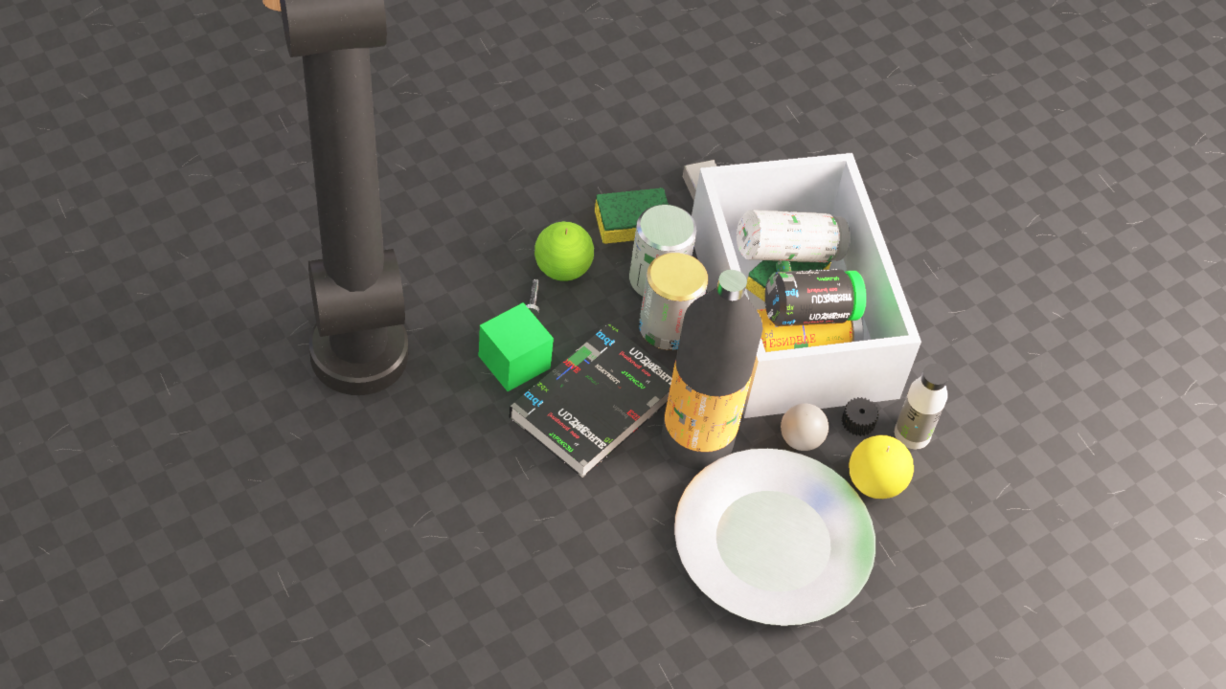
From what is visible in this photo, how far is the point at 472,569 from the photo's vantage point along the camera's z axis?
6.849ft

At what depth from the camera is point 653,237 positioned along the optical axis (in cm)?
225.3

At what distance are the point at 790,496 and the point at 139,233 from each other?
2.896 feet

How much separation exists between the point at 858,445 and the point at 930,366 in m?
0.125

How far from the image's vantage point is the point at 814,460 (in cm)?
219.1

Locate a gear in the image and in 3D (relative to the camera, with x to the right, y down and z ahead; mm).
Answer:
[860, 416], at (299, 87, 2227)

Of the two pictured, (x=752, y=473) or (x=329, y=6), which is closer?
(x=329, y=6)

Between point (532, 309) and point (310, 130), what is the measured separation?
0.427m

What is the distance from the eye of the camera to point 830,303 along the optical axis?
7.171 feet

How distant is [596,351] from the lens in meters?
2.248

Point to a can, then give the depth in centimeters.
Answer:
(669,298), 220.4 centimeters

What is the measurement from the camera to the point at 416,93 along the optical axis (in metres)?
2.509

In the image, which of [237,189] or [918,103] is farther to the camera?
[918,103]

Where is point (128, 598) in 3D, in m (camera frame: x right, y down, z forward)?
(-0.534, 0.280, 2.030)

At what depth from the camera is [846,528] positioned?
7.050ft

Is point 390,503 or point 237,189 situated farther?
point 237,189

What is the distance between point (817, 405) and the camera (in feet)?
7.384

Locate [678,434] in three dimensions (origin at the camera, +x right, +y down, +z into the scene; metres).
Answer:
(0.077, 0.106, 2.152)

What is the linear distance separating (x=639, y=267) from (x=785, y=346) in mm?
212
